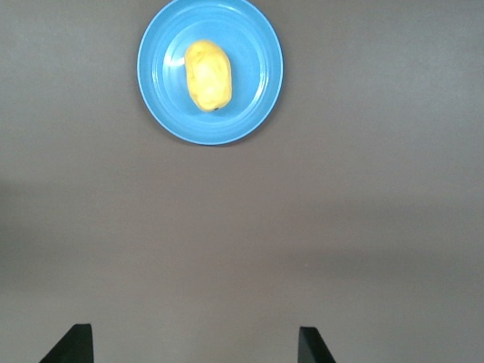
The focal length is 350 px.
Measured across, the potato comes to 57 mm.
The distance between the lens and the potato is 451 mm.
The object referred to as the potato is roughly 89 mm long.
